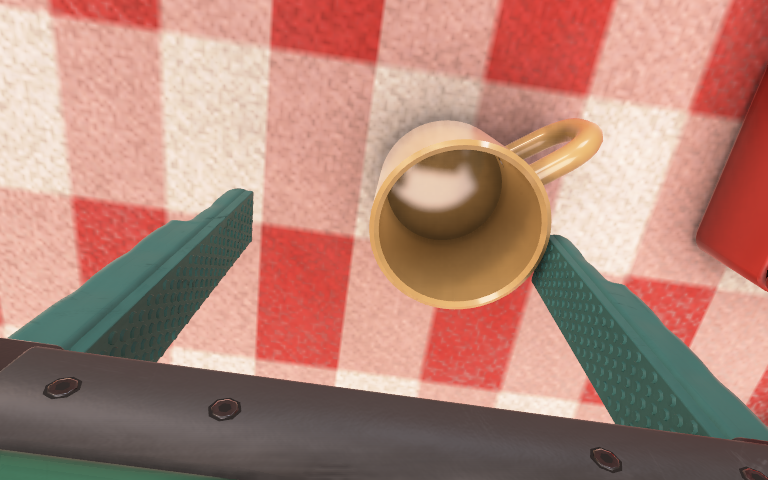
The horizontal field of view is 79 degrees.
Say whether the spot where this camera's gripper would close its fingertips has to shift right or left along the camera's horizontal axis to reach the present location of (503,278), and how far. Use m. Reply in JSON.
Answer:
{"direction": "right", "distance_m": 0.048}

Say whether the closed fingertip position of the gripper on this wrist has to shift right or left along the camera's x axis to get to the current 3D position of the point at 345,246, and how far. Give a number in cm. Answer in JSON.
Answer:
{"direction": "left", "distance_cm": 2.9}

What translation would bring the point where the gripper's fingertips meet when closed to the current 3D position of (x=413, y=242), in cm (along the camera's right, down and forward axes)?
(1.1, 0.3, 4.7)

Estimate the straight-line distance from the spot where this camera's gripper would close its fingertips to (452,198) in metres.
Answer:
0.066

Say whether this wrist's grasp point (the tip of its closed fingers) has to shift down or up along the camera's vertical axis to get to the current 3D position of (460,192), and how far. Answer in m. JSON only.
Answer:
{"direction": "up", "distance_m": 0.025}

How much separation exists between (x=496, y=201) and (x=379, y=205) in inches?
3.80

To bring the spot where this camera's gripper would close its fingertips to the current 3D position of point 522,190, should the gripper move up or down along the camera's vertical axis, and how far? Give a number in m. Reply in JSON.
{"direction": "up", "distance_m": 0.022}

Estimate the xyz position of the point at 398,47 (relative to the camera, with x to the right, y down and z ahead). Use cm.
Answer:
(0.7, -9.9, 23.8)

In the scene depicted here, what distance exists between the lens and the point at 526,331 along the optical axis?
29.9cm

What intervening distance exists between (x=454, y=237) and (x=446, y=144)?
9.8 cm

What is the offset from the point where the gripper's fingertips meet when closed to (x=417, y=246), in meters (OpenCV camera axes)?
(0.013, 0.005, 0.045)

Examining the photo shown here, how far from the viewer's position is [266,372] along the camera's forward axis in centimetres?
31.6

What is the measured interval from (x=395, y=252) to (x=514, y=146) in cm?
8.2

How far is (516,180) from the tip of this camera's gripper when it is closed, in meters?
0.064

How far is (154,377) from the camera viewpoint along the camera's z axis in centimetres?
7.3

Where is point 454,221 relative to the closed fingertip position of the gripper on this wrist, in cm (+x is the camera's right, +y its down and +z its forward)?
(3.5, -0.9, 5.8)

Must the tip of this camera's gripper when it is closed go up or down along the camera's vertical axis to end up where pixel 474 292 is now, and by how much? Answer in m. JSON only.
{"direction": "down", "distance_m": 0.025}

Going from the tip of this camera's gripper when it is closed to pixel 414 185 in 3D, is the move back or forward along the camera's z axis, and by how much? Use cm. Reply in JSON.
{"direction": "forward", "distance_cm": 5.0}

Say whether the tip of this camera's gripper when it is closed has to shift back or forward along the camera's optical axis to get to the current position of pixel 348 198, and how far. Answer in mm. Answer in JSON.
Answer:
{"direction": "forward", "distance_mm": 60}

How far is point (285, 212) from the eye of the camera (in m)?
0.273
